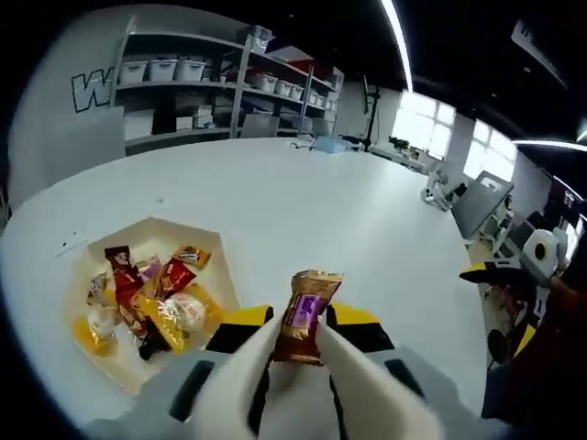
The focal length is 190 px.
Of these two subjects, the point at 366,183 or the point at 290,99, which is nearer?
the point at 366,183

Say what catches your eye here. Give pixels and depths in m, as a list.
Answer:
- cream container [164,234]: 0.207 m
- round white table [321,192]: 0.470 m

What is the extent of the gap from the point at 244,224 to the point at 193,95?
100.35 inches

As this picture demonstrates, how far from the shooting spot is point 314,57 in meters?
3.06

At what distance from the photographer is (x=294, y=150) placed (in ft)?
3.08

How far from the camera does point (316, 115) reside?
3.81 m

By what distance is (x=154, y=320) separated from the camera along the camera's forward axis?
3.43 inches

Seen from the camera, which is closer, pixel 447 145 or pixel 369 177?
pixel 369 177

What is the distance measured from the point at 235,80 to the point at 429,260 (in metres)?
2.76

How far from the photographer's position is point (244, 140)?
102.7 cm

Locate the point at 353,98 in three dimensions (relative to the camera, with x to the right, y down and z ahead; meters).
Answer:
(1.489, -3.270, 4.306)

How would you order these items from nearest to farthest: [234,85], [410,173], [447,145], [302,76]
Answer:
[410,173] → [234,85] → [302,76] → [447,145]

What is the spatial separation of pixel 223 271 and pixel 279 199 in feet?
0.80

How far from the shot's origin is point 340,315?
0.284ft

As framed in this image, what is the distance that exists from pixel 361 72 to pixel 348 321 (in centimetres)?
574.9

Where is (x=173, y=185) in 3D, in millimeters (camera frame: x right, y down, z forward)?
(-287, -80, 377)

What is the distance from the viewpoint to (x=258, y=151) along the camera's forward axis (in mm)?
793

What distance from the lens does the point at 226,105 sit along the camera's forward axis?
7.574 feet
